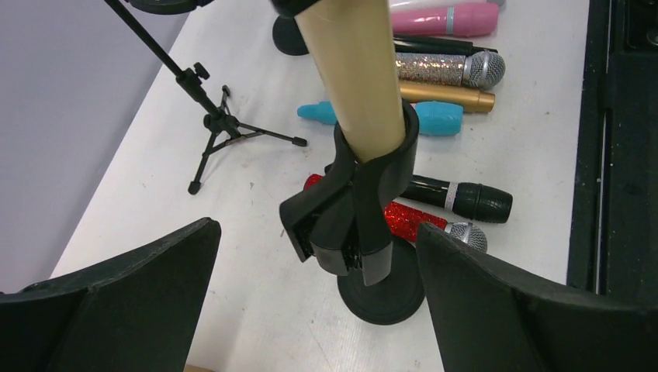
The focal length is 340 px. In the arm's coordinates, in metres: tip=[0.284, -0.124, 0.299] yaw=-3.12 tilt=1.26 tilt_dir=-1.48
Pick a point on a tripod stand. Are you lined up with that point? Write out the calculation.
Tripod stand: at (220, 122)
Where the gripper would land if it went straight down: (317, 230)
Offset right in the image ≈ -0.201 m
Offset up in the image ≈ 0.220 m
Image right, in the arm's axes = (cos(yaw), sin(yaw)) = (cos(-3.12), sin(-3.12)) = (-1.000, -0.022)
Image up, in the arm's axes = (-sin(yaw), cos(yaw)) = (0.022, -1.000)
Move = offset right · image right + offset up · image up = -0.201 · (-1.000, -0.022) + 0.220 · (0.022, -1.000) = (0.206, -0.216) m
Target = tip + move = (0.284, -0.124) + (0.206, -0.216) = (0.490, -0.340) m
Length of the move = √(0.206² + (-0.216)²) = 0.298 m
Lined up (within 0.02 m)? 0.298 ≥ 0.02, so no
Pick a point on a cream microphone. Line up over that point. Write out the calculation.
Cream microphone: at (344, 25)
Where the gripper would land if it went straight down: (317, 230)
Offset right in the image ≈ 0.022 m
Offset up in the image ≈ 0.055 m
Image right, in the arm's axes = (cos(yaw), sin(yaw)) = (cos(-3.12), sin(-3.12)) = (-1.000, -0.022)
Image up, in the arm's axes = (-sin(yaw), cos(yaw)) = (0.022, -1.000)
Move = offset right · image right + offset up · image up = 0.022 · (-1.000, -0.022) + 0.055 · (0.022, -1.000) = (-0.021, -0.055) m
Target = tip + move = (0.284, -0.124) + (-0.021, -0.055) = (0.263, -0.179) m
Length of the move = √((-0.021)² + (-0.055)²) = 0.059 m
Lined up before moving (within 0.02 m)? 0.059 ≥ 0.02, so no
